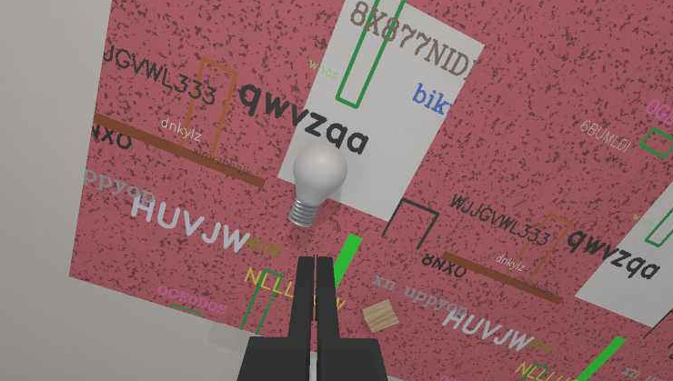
Compute the depth of the bulb near 316,179 in camera coordinates. Give it in millimeters.
232 mm

What's nearer the camera in this picture, the block near 380,315 or point 510,29?
point 510,29

Estimate the camera's range to point 537,188. Give it in millimeters.
308 mm

Which would the camera see as farther away: point 543,159 or point 26,321?
point 26,321

Find the depth of point 406,148. Give it in millimeters.
283 mm

What is the distance between the bulb near 316,179 and the block near 380,315, measured point to point (millimeters)?
199 mm

Say the depth of point 467,165. Give it in millimeters.
293 mm

